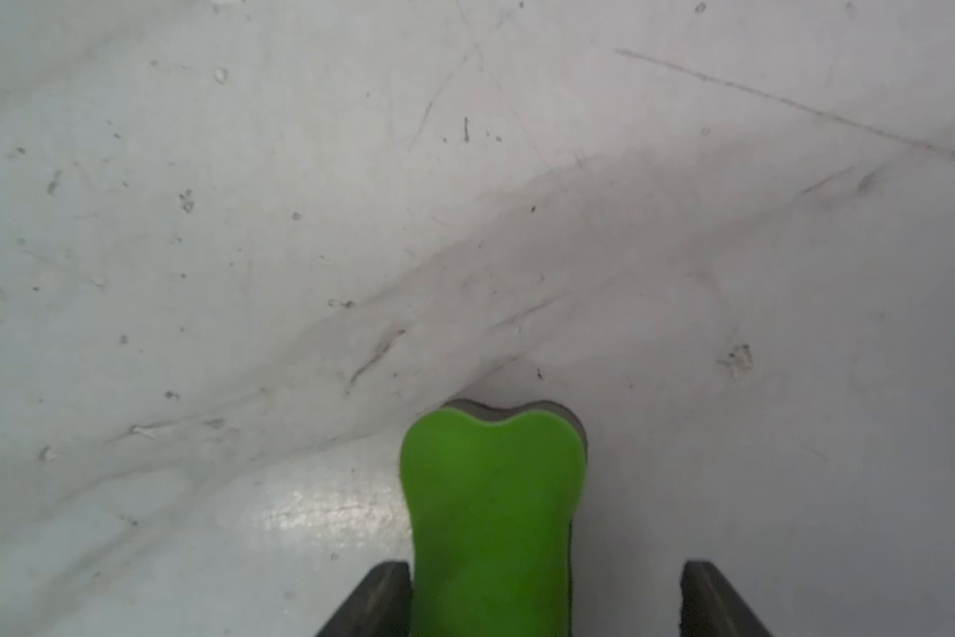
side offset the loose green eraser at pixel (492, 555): left by 1.0 centimeters
